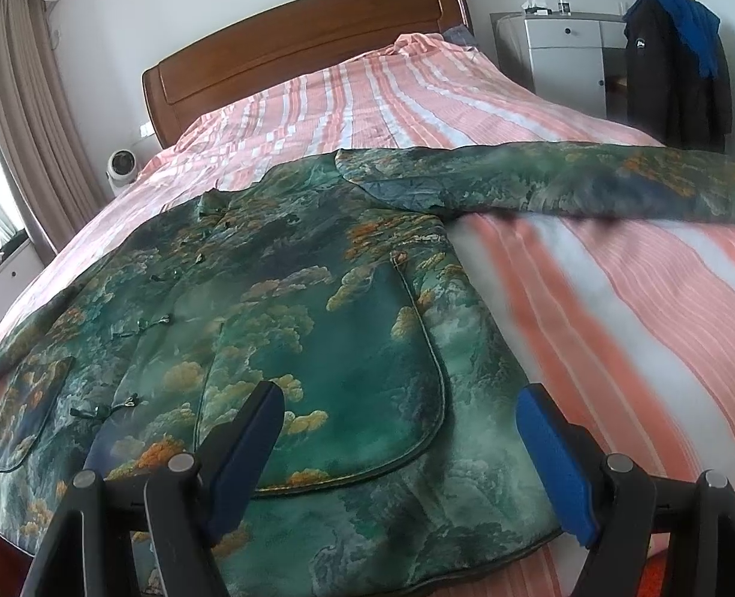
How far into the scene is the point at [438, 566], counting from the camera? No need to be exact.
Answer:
It's roughly 4 in from the lens.
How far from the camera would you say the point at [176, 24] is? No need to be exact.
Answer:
It's roughly 56 in from the lens.
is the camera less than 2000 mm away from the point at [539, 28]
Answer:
yep
